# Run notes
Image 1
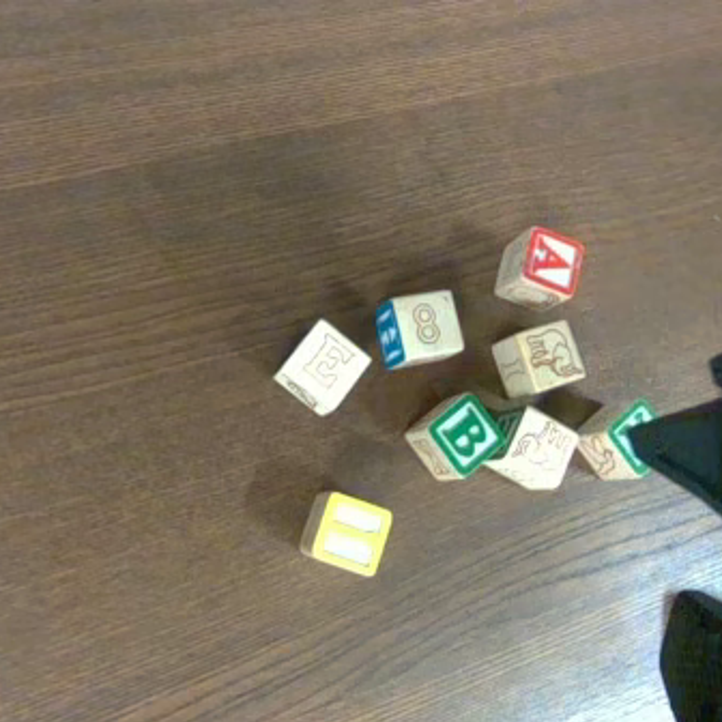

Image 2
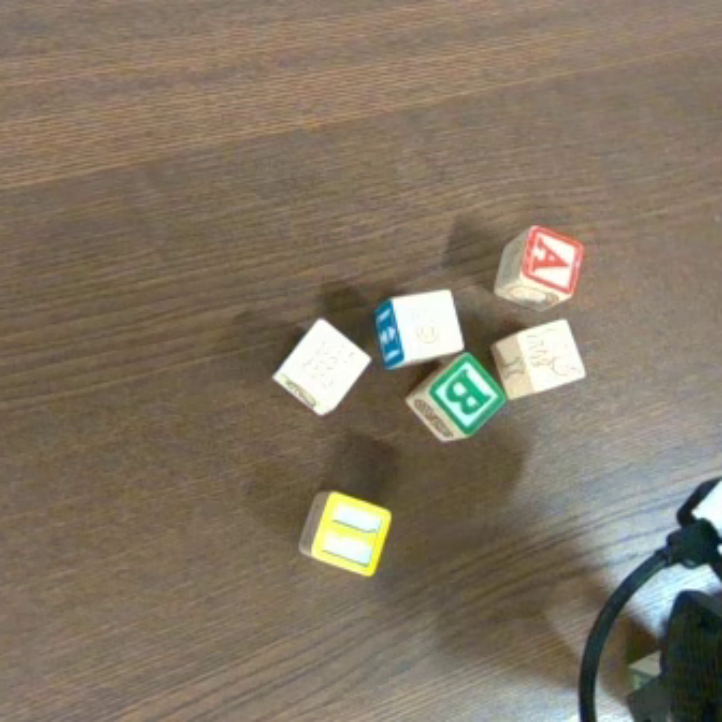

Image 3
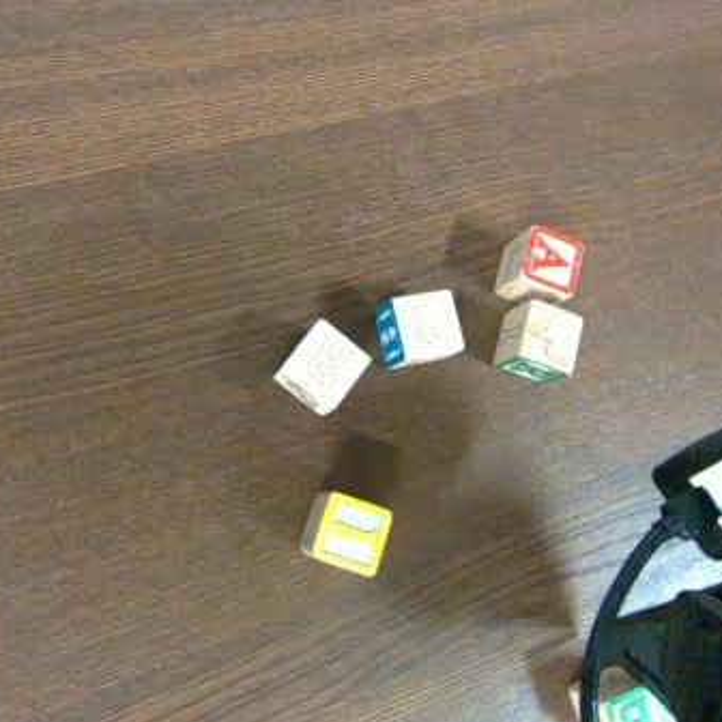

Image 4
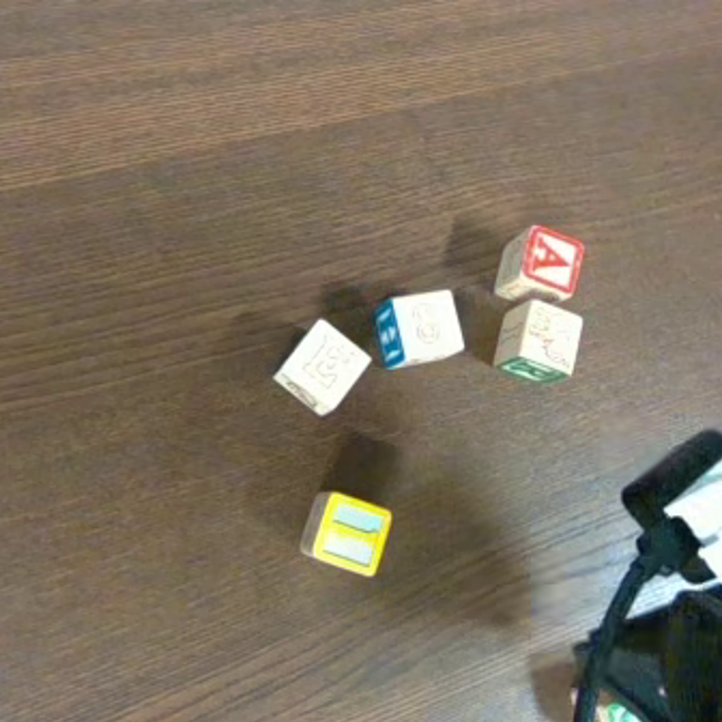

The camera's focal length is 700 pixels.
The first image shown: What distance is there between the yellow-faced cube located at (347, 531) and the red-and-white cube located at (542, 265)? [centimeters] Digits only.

16.5

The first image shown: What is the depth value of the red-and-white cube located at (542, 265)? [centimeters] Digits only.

35.0

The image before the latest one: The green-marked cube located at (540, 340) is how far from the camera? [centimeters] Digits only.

34.3

